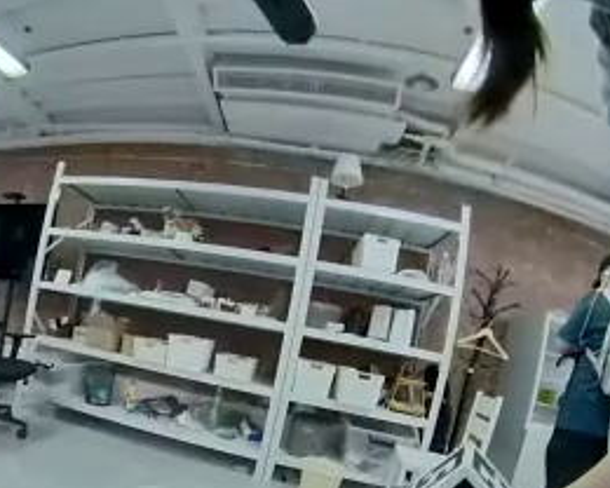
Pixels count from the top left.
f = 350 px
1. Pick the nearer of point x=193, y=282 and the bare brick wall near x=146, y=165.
Point x=193, y=282
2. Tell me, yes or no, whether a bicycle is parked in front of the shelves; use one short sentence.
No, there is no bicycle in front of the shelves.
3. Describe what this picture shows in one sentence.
A tilted view of a room with white metal shelves holding bins and assorted items against a brick wall, with a person partly visible at the right edge.
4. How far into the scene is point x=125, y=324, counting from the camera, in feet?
Roughly 7.2 feet
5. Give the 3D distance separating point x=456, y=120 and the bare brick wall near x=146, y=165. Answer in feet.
Roughly 8.4 feet
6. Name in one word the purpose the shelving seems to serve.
Storage
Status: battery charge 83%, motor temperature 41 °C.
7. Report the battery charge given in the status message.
83%
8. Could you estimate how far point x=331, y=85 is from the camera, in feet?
Roughly 8.3 feet
